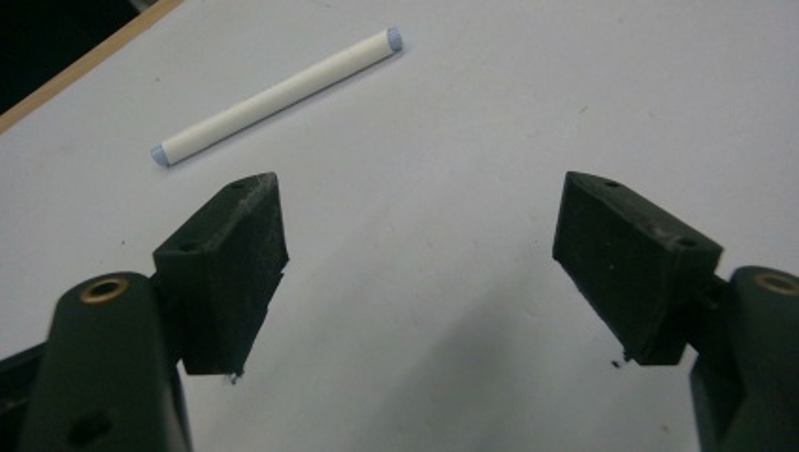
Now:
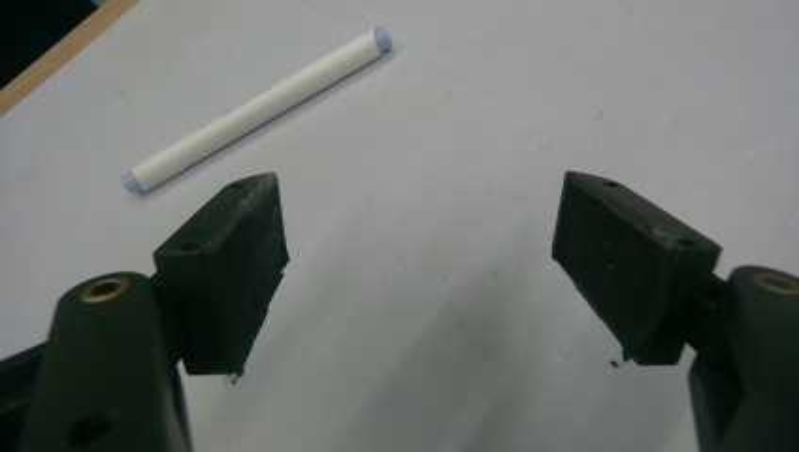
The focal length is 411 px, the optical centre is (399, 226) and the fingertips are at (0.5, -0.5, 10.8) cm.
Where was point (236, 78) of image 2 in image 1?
[262, 69]
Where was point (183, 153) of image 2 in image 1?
[209, 130]
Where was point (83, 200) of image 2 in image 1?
[116, 170]
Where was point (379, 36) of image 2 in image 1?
[391, 36]
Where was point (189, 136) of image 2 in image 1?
[215, 116]
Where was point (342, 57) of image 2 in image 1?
[356, 53]
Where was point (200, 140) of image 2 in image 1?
[224, 120]
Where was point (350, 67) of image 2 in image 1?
[363, 62]
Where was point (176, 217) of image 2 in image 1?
[197, 187]
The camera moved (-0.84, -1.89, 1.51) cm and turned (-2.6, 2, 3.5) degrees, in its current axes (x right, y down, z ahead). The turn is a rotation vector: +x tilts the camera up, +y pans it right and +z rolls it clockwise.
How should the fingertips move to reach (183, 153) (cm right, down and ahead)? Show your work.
Same point in image 1: (209, 130)
Lens distortion: small
Without the rotation = (209, 130) rotated by (2.6, -2, -3.5) degrees = (183, 121)
Shift in y = 121 - 153 = -32 px
Pixels from centre = 121 - 226 = -105 px
Depth = (focal length × move down - pixels from centre × move ahead) / shift = (411 × (-1.89) - (-105) × 1.51) / (-32) = (-776.79 - (-158.55)) / (-32) = -618.24 / (-32) = 19.3 cm
Right of the camera = (x - centre x) × depth / focal length = (183 - 399) × 19.3 / 411 = -10.1 cm
Down from the camera = (y - centre y) × depth / focal length = (153 - 226) × 19.3 / 411 = -3.4 cm
From the fingertips = (right, down, depth) - fingertips = (-10.1, -3.4, 19.3) - (0.5, -0.5, 10.8) = (-10.6, -2.9, 8.5) cm
Between the fingers? no
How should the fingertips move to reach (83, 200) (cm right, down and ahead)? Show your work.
Same point in image 1: (116, 170)
Lens distortion: small
Without the rotation = (116, 170) rotated by (2.6, -2, -3.5) degrees = (89, 168)
Shift in y = 168 - 200 = -32 px
Pixels from centre = 168 - 226 = -58 px
Depth = (focal length × move down - pixels from centre × move ahead) / shift = (411 × (-1.89) - (-58) × 1.51) / (-32) = (-776.79 - (-87.58)) / (-32) = -689.21 / (-32) = 21.5 cm
Right of the camera ≈ -16.8 cm
Down from the camera ≈ -1.4 cm
From the fingertips = (right, down, depth) - fingertips = (-16.8, -1.4, 21.5) - (0.5, -0.5, 10.8) = (-17.3, -0.9, 10.7) cm
Between the fingers? no
